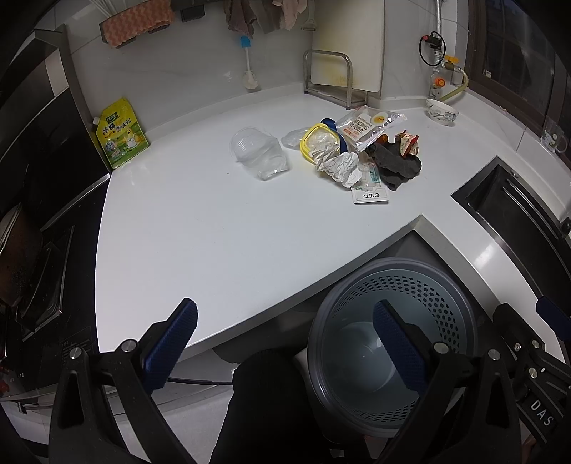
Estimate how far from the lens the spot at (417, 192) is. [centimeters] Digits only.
30.4
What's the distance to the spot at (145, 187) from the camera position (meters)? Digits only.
0.369
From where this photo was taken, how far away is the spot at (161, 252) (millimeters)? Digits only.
267
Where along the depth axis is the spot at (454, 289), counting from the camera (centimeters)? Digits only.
26.6
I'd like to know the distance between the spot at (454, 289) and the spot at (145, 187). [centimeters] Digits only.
59.0
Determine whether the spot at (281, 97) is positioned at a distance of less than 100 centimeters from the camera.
Yes.
